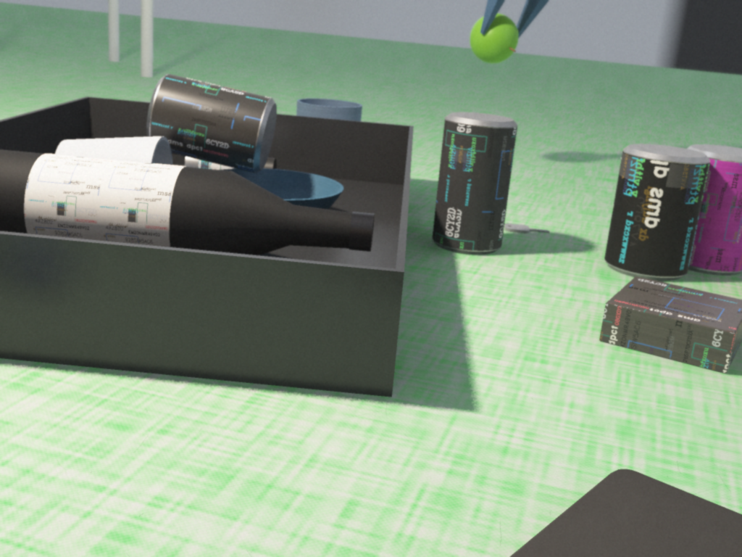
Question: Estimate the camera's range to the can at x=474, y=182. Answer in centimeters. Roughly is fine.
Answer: About 77 cm from the camera.

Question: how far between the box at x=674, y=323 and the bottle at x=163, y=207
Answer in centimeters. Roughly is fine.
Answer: That's roughly 37 cm.

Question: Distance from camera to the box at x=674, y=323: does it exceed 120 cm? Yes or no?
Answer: no

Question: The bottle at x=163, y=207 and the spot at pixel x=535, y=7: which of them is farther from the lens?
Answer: That would be the spot at pixel x=535, y=7.

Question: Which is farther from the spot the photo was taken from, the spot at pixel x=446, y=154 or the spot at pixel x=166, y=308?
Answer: The farther one is the spot at pixel x=446, y=154.

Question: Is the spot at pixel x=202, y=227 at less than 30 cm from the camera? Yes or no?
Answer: no

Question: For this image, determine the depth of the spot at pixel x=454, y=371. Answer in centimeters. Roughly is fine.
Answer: The camera is 53 cm from the spot at pixel x=454, y=371.

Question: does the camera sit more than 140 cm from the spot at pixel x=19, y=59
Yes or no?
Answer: yes

